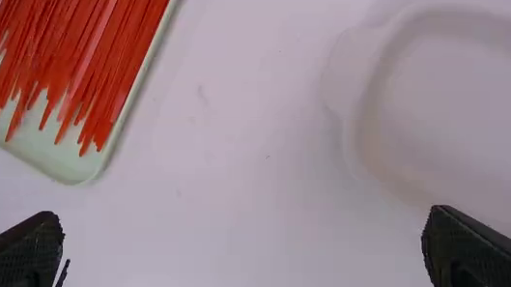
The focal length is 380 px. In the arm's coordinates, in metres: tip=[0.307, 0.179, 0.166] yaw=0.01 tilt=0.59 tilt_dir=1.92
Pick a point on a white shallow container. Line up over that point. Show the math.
White shallow container: at (437, 91)
Spot straight below the gripper: (303, 163)
Gap right in the image: about 0.098 m
Gap up in the image: about 0.052 m
Image right, in the arm's axes = (cos(yaw), sin(yaw)) = (cos(0.01), sin(0.01)) = (1.000, 0.010)
Image up, in the arm's axes = (-sin(yaw), cos(yaw)) = (-0.010, 1.000)
Move = gap right * image right + gap up * image up = 0.098 * (1.000, 0.010) + 0.052 * (-0.010, 1.000) = (0.097, 0.053) m
New position = tip + move = (0.307, 0.179) + (0.097, 0.053) = (0.404, 0.232) m
Distance to move = sqrt(0.097^2 + 0.053^2) = 0.111 m
Lined up before the move (within 0.02 m)? 0.111 >= 0.02, so no
